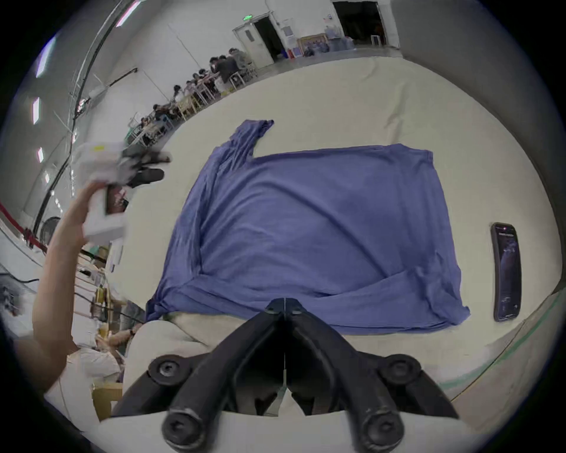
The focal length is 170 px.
Give me the range from the camera to the spot at pixel x=427, y=240. Give it in centimeters. 17.0 cm
depth from camera for the spot at pixel x=348, y=299
Give it in centimeters. 18.1 cm
Give me the depth of the spot at pixel x=170, y=277. Give it in centimeters. 30.9 cm
I'd like to know which is nearer the camera: the spot at pixel x=188, y=258 or the spot at pixel x=284, y=104. The spot at pixel x=188, y=258
Is it the case that the spot at pixel x=171, y=138 lies farther from the camera than the spot at pixel x=176, y=262? Reply YES or NO. YES
